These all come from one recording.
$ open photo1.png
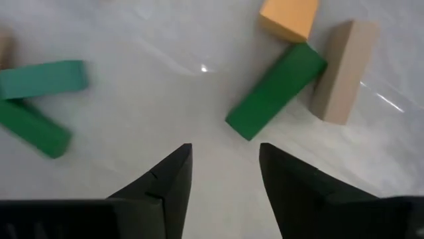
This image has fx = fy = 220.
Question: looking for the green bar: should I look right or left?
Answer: left

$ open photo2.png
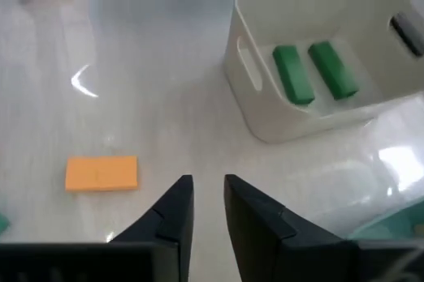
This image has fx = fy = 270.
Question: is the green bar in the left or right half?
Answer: right

